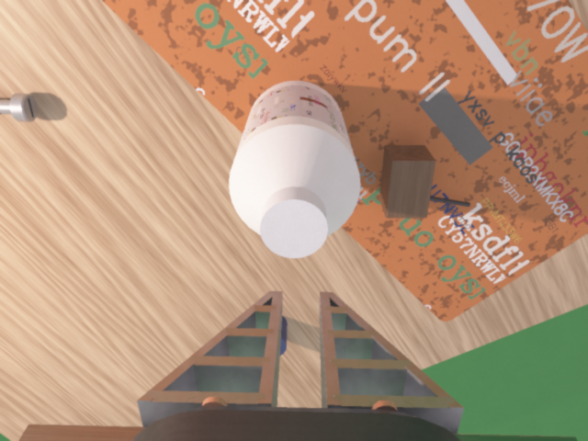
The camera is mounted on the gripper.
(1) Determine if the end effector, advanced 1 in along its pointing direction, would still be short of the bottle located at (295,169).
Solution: Yes.
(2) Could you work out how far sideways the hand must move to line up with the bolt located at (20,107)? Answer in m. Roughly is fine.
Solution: Roughly 0.19 m to the left.
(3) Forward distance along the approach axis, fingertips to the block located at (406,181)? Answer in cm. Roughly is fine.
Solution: 17 cm.
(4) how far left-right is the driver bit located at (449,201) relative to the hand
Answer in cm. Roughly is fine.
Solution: Probably 11 cm to the right.
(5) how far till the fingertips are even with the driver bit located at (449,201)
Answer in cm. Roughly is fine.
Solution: Estimated 20 cm.
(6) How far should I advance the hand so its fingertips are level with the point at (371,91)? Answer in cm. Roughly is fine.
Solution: The point at (371,91) is 20 cm ahead.
